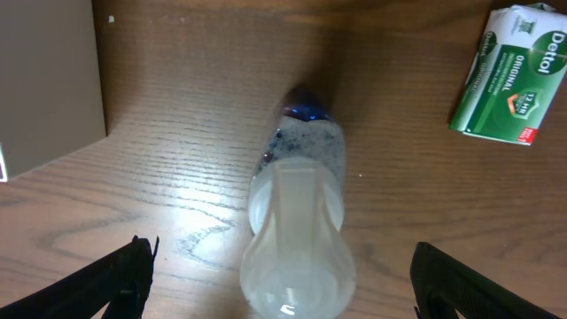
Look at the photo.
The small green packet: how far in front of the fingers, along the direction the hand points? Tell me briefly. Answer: It's 0.126 m.
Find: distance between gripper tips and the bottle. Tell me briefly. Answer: It measures 0.015 m.
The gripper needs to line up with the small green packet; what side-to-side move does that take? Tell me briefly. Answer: Best guess: 0.157 m to the right.
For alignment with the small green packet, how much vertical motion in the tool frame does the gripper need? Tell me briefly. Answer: Go 0.046 m up.
